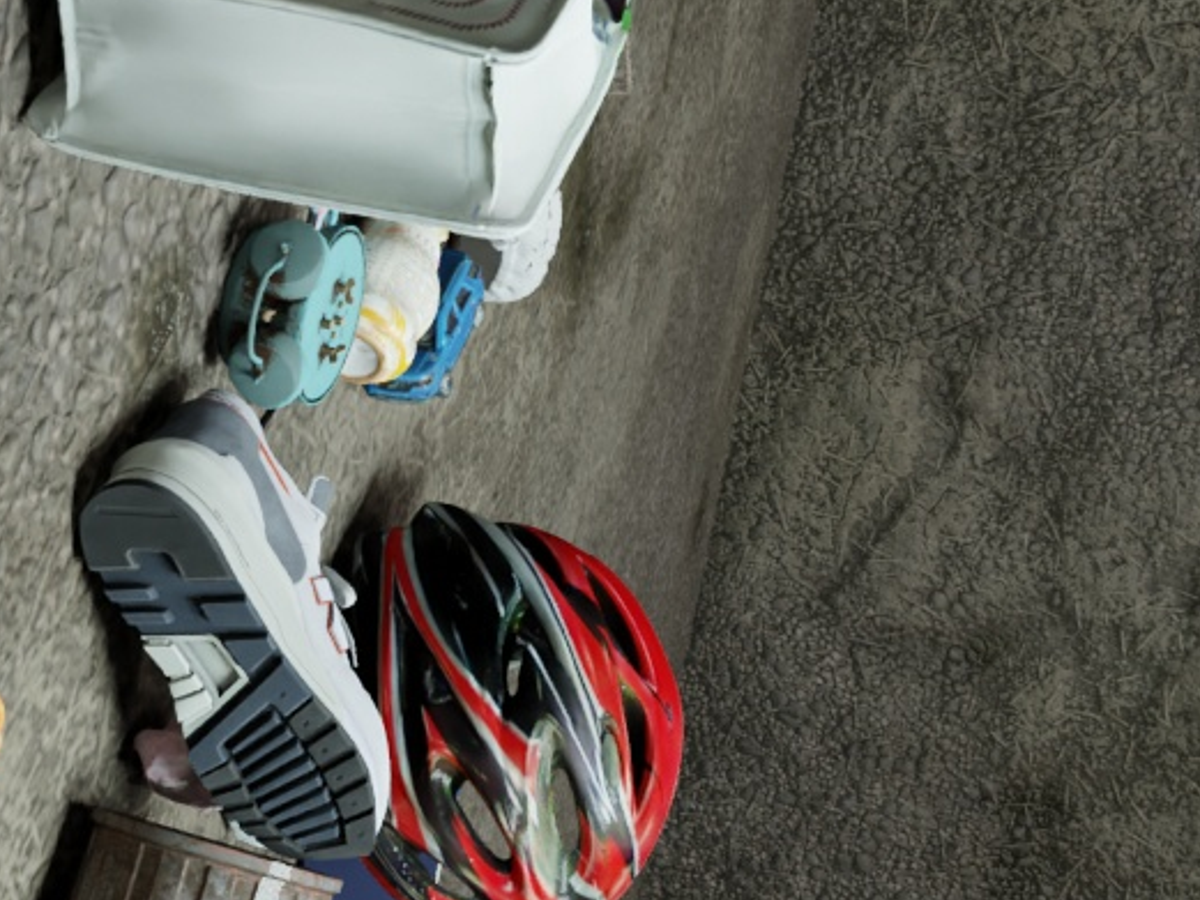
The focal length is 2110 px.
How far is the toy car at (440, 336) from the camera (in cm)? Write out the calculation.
Edges: (470, 256), (389, 401)
True size parallel to the image plane ≈ 9.8 cm
Size in pixels = sqrt((470 - 389)^2 + (401 - 256)^2) = 166 px
Distance = focal length * true size / size in pixels = 2110 * 9.8 / 166 = 124.6 cm
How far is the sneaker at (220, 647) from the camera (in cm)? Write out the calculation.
Edges: (155, 427), (371, 851)
True size parallel to the image plane ≈ 21.9 cm
Size in pixels = sqrt((371 - 155)^2 + (851 - 427)^2) = 476 px
Distance = focal length * true size / size in pixels = 2110 * 21.9 / 476 = 97.1 cm
